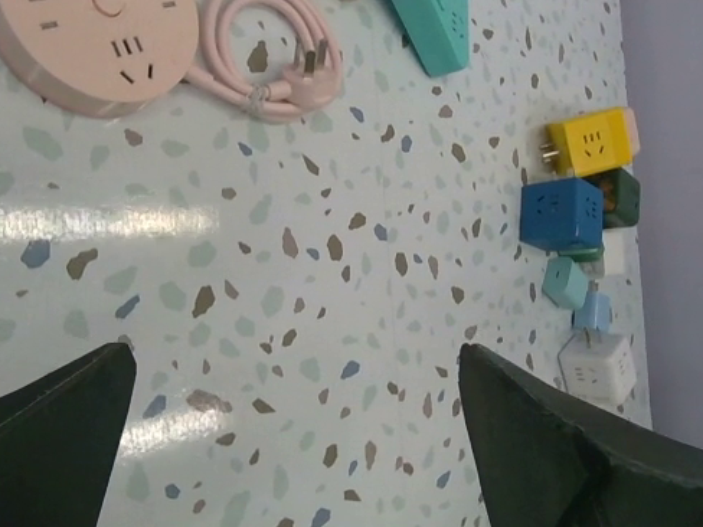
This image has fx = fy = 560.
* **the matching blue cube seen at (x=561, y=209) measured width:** 8 cm
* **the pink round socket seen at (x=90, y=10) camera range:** 27 cm
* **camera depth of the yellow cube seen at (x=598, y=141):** 56 cm
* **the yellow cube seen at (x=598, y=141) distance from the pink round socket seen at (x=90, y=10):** 48 cm
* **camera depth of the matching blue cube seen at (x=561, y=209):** 54 cm
